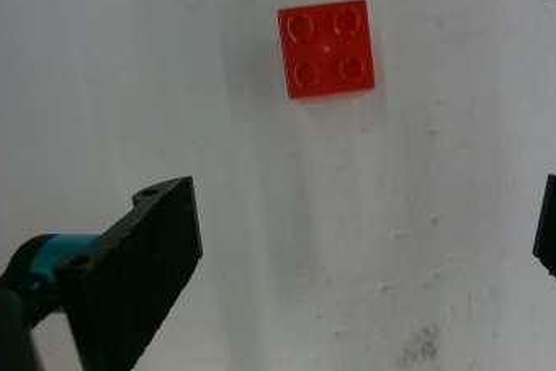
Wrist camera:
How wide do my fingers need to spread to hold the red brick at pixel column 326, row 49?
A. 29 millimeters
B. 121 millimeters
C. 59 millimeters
A. 29 millimeters
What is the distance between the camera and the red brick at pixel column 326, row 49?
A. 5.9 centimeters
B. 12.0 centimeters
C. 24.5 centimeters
B. 12.0 centimeters
